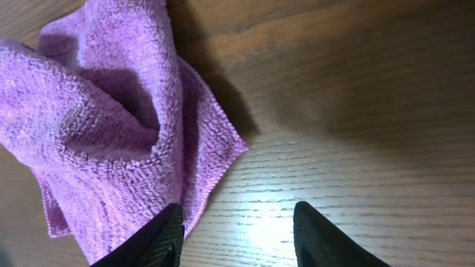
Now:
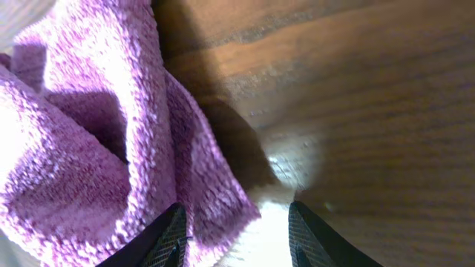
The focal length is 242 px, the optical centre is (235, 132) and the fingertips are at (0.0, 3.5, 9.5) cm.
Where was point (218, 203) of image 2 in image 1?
[219, 139]
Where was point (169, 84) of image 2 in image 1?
[179, 63]
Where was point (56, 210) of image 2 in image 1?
[99, 149]
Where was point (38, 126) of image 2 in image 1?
[79, 91]
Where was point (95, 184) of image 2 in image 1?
[124, 134]
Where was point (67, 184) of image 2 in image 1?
[104, 133]
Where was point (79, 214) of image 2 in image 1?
[117, 152]
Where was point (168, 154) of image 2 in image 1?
[182, 111]
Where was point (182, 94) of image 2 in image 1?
[188, 70]
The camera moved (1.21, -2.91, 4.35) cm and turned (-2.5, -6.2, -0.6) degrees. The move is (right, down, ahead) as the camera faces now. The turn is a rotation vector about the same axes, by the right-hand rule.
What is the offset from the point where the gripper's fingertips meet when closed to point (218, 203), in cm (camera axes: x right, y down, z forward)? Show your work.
Same point in image 1: (219, 139)
Lens distortion: small
Corrected for the turn = (219, 139) rotated by (2.5, 6.2, 0.6) degrees = (245, 128)
Parallax in y = 128 - 203 = -75 px
Pixels from centre = 128 - 132 = -4 px
Depth = (focal length · move down - pixels from centre · move ahead) / parallax = (242 · (-2.91) - (-4) · 4.35) / (-75) = (-704.22 - (-17.4)) / (-75) = -686.82 / (-75) = 9.2 cm
Right of the camera = (x - centre x) · depth / focal length = (218 - 235) · 9.2 / 242 = -0.6 cm
Down from the camera = (y - centre y) · depth / focal length = (203 - 132) · 9.2 / 242 = 2.7 cm
Offset = (right, down, depth) - fingertips = (-0.6, 2.7, 9.2) - (0.0, 3.5, 9.5) = (-0.6, -0.8, -0.3) cm
Between the fingers? yes
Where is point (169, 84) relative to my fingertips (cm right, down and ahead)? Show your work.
Same point in image 1: (179, 63)
Lens distortion: small
Corrected for the turn = (179, 63) rotated by (2.5, 6.2, 0.6) degrees = (206, 52)
Parallax in x = 206 - 169 = 37 px
Pixels from centre = 206 - 235 = -29 px
Depth = (focal length · move right - pixels from centre · move ahead) / parallax = (242 · 1.21 - (-29) · 4.35) / 37 = (292.82 - (-126.15)) / 37 = 418.97 / 37 = 11.3 cm
Right of the camera = (x - centre x) · depth / focal length = (169 - 235) · 11.3 / 242 = -3.1 cm
Down from the camera = (y - centre y) · depth / focal length = (84 - 132) · 11.3 / 242 = -2.2 cm
Offset = (right, down, depth) - fingertips = (-3.1, -2.2, 11.3) - (0.0, 3.5, 9.5) = (-3.1, -5.7, 1.8) cm
Between the fingers? no
